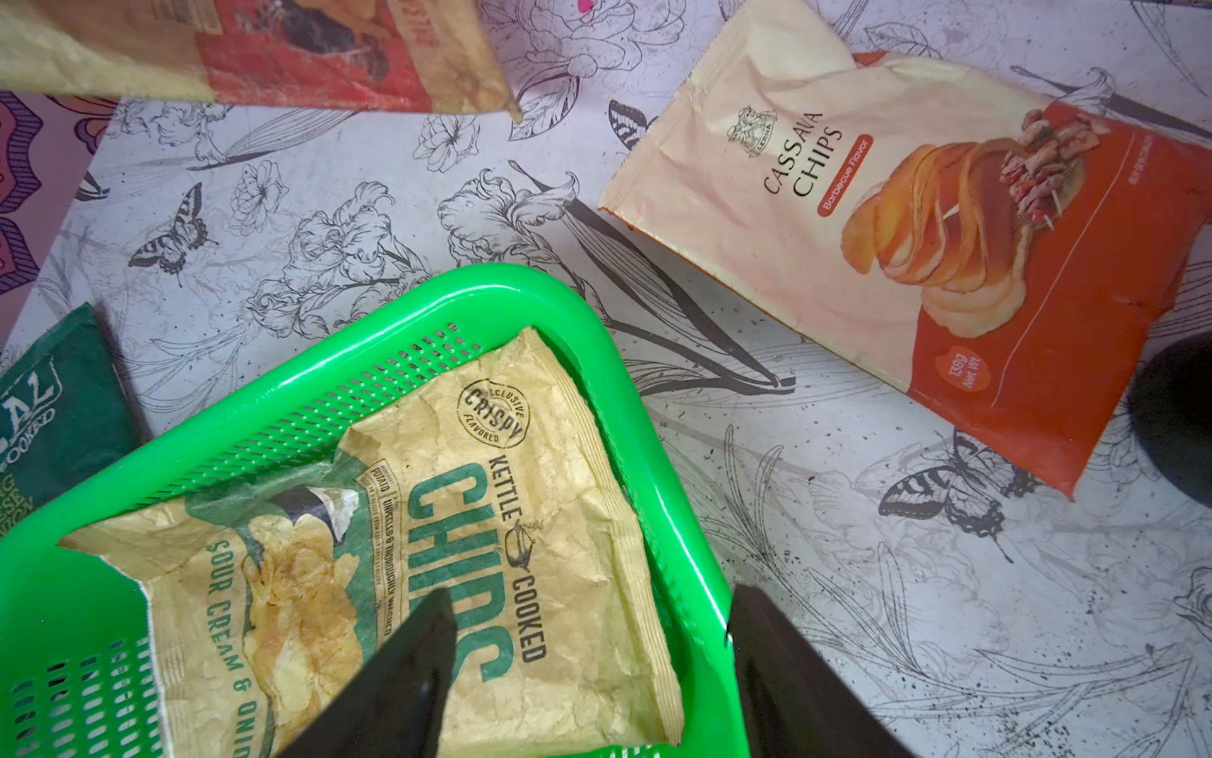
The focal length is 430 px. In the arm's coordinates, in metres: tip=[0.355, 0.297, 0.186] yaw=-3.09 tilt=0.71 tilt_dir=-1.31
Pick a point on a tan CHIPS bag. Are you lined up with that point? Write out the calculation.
Tan CHIPS bag: pixel (464, 496)
Going straight down, the gripper lands at: (643, 533)
Offset right in the picture ≈ -0.109 m
Offset up in the picture ≈ 0.016 m
Picture right, in the arm's axes = (cos(yaw), sin(yaw)) = (cos(-3.09), sin(-3.09)) = (-0.999, -0.052)
Picture up, in the arm's axes = (-sin(yaw), cos(yaw)) = (0.052, -0.999)
Move = offset right · picture right + offset up · picture up = -0.109 · (-0.999, -0.052) + 0.016 · (0.052, -0.999) = (0.110, -0.010) m
Goal = tip + move = (0.355, 0.297) + (0.110, -0.010) = (0.465, 0.287) m
Length of the move = √(0.110² + (-0.010)²) = 0.110 m
Lined up (within 0.02 m)? 0.110 ≥ 0.02, so no
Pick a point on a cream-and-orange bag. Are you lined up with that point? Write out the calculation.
Cream-and-orange bag: pixel (961, 227)
Going straight down, the gripper lands at: (643, 533)
Offset right in the picture ≈ 0.182 m
Offset up in the picture ≈ 0.158 m
Picture right, in the arm's axes = (cos(yaw), sin(yaw)) = (cos(-3.09), sin(-3.09)) = (-0.999, -0.052)
Picture up, in the arm's axes = (-sin(yaw), cos(yaw)) = (0.052, -0.999)
Move = offset right · picture right + offset up · picture up = 0.182 · (-0.999, -0.052) + 0.158 · (0.052, -0.999) = (-0.174, -0.167) m
Goal = tip + move = (0.355, 0.297) + (-0.174, -0.167) = (0.181, 0.130) m
Length of the move = √((-0.174)² + (-0.167)²) = 0.241 m
Lined up (within 0.02 m)? 0.241 ≥ 0.02, so no
